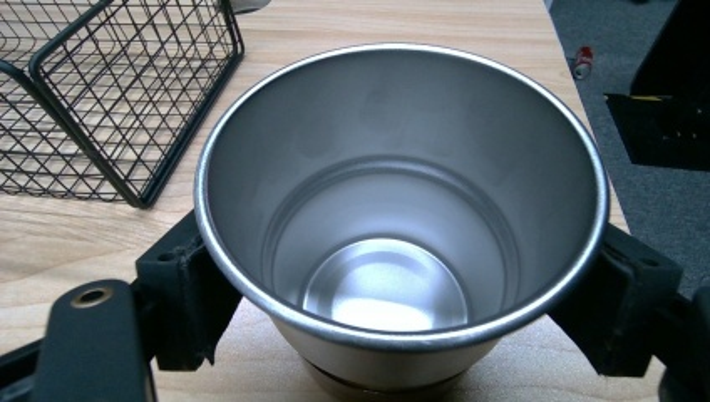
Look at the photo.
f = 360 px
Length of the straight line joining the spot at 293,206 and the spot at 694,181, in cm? 121.8 centimetres
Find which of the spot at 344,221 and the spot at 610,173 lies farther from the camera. the spot at 610,173
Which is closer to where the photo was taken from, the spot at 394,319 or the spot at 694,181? the spot at 394,319
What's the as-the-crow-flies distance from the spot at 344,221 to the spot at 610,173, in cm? 108.8 centimetres
